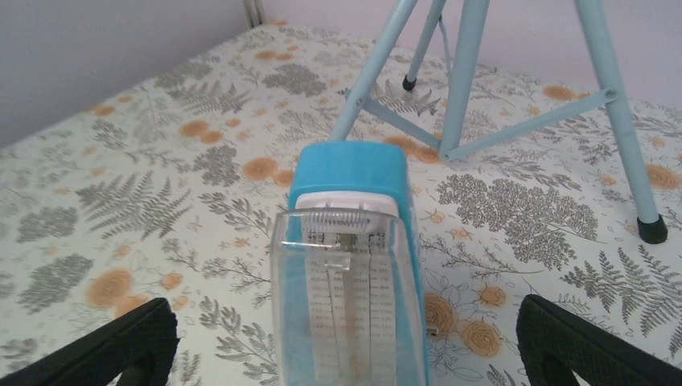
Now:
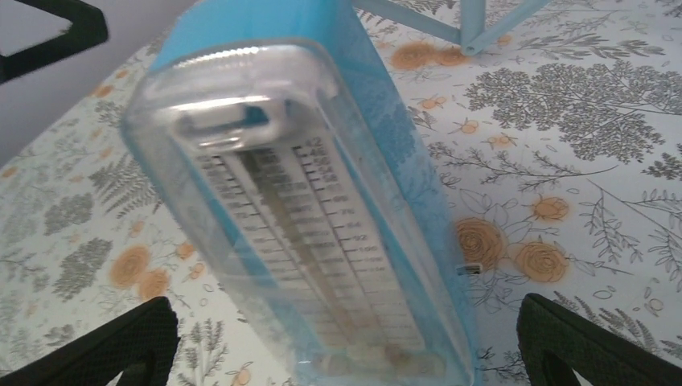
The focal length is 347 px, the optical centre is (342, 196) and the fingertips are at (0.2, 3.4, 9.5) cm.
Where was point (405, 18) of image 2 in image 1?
[397, 122]
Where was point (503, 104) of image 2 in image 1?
[465, 203]
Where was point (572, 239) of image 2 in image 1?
[506, 323]
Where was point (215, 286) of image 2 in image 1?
[197, 320]
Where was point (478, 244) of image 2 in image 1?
[434, 317]
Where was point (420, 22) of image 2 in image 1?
[408, 127]
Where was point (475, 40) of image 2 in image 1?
[451, 151]
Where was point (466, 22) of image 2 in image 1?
[446, 137]
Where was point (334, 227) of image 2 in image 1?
[371, 309]
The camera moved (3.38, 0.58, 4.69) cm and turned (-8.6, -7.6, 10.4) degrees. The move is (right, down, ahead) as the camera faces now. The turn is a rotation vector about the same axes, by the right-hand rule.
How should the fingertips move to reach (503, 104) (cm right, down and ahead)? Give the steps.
Match in image 1: (465, 203)
Lens distortion: small, but there's too little parallax to triangulate reliably
Depth by eye ≈ 28.9 cm
Right of the camera ≈ 13.6 cm
Down from the camera ≈ -7.7 cm
Offset = (right, down, depth) - fingertips = (13.6, -7.7, 28.9) - (0.2, 3.4, 9.5) = (13.4, -11.1, 19.4) cm
If I closed now, would that point be between the fingertips? no
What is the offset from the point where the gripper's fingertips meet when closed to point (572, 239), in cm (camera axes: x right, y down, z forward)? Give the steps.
Match in image 1: (506, 323)
Lens distortion: small
Corrected for the turn = (506, 323) rotated by (8.6, 7.6, -10.4) degrees = (576, 238)
Parallax in x = 576 - 572 = 4 px, too small to triangulate
Depth by eye ≈ 21.4 cm
Right of the camera ≈ 14.4 cm
Down from the camera ≈ 2.7 cm
Offset = (right, down, depth) - fingertips = (14.4, 2.7, 21.4) - (0.2, 3.4, 9.5) = (14.2, -0.7, 11.9) cm
If I closed now, would that point be between the fingertips? no
